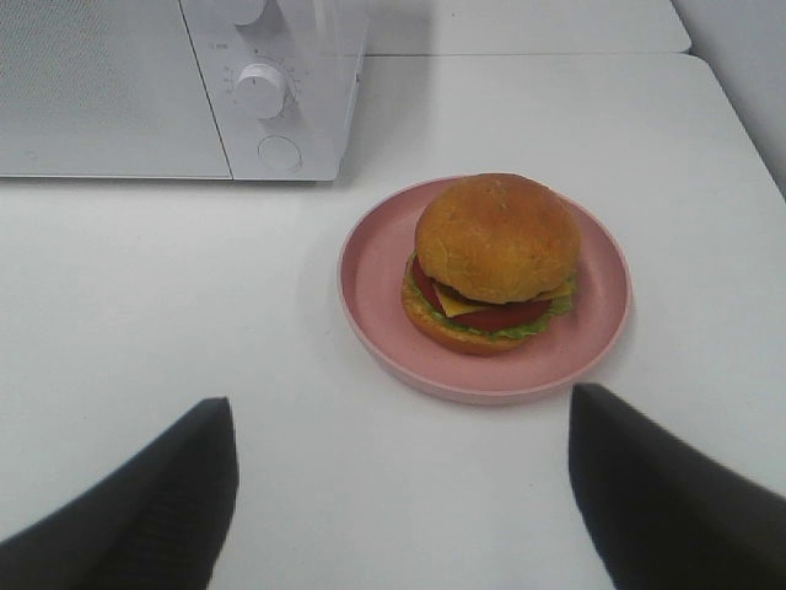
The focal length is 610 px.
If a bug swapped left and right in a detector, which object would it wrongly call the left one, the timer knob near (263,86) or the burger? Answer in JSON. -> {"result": "the burger"}
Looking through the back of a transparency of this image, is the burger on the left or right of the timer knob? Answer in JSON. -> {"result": "left"}
